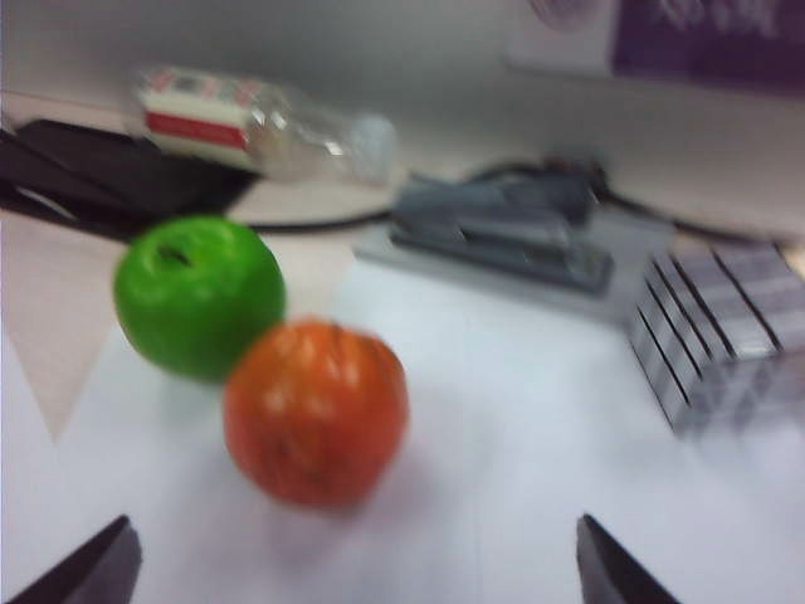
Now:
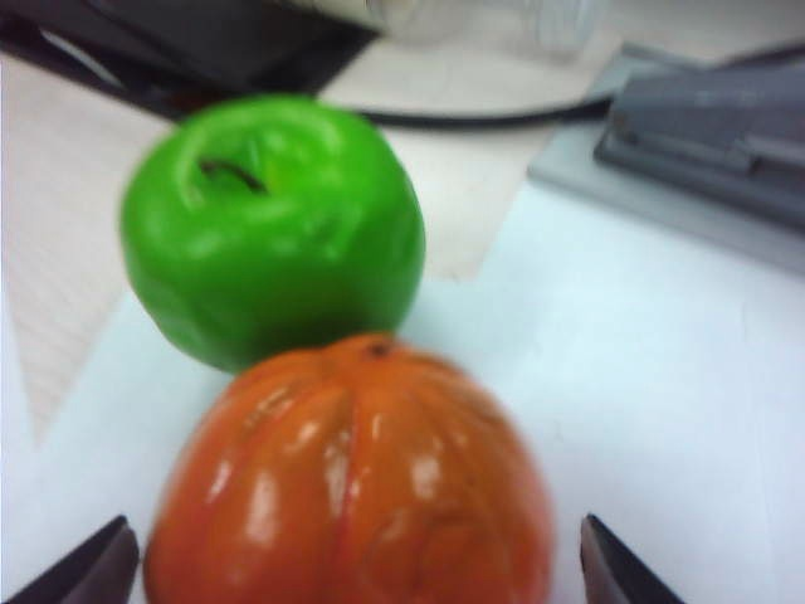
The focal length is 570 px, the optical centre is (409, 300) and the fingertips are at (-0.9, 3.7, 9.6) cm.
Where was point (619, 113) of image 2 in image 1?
[397, 213]
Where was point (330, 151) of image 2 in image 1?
[226, 242]
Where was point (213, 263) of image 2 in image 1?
[169, 303]
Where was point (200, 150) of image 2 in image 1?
[157, 246]
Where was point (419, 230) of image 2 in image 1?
[279, 281]
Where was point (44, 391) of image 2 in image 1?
[55, 410]
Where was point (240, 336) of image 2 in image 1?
[187, 344]
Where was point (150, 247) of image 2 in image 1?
[133, 300]
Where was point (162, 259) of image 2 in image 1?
[141, 305]
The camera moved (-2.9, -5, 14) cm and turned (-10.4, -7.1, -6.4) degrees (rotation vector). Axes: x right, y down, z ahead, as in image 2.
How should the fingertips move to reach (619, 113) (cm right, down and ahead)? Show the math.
Same point in image 1: (397, 213)
Lens distortion: small
With the camera's turn undone = (397, 213) rotated by (10.4, 7.1, 6.4) degrees = (485, 105)
Disparity in x = 485 − 619 = -134 px
Pixels from centre = 485 − 409 = 76 px
Depth = (focal length × move right − pixels from centre × move ahead) ÷ disparity = (570 × (-2.9) − 76 × 14) ÷ (-134) = (-1653 − 1064) ÷ (-134) = -2717 ÷ (-134) = 20.3 cm
Right of the camera = (x − centre x) × depth ÷ focal length = (619 − 409) × 20.3 ÷ 570 = 7.5 cm
Down from the camera = (y − centre y) × depth ÷ focal length = (113 − 300) × 20.3 ÷ 570 = -6.7 cm
From the fingertips = (right, down, depth) − fingertips = (7.5, -6.7, 20.3) − (-0.9, 3.7, 9.6) = (8.4, -10.4, 10.7) cm
Would the fingertips close on that exact spot? no
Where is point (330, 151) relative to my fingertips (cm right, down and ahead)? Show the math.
Same point in image 1: (226, 242)
Lens distortion: small, but the shift is too small to rely on once the turn is undone
Estimated depth ≈ 14.6 cm
Right of the camera = (x − centre x) × depth ÷ focal length = (330 − 409) × 14.6 ÷ 570 = -2.0 cm
Down from the camera = (y − centre y) × depth ÷ focal length = (151 − 300) × 14.6 ÷ 570 = -3.8 cm
From the fingertips = (right, down, depth) − fingertips = (-2.0, -3.8, 14.6) − (-0.9, 3.7, 9.6) = (-1.1, -7.5, 5.0) cm
Would the fingertips close on that exact spot? no
